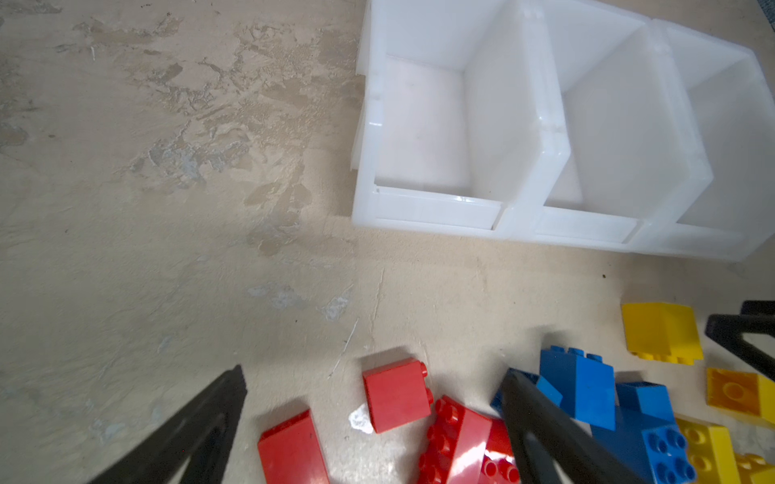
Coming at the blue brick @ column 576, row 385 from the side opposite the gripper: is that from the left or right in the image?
Right
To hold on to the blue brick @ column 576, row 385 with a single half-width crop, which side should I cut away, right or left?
Left
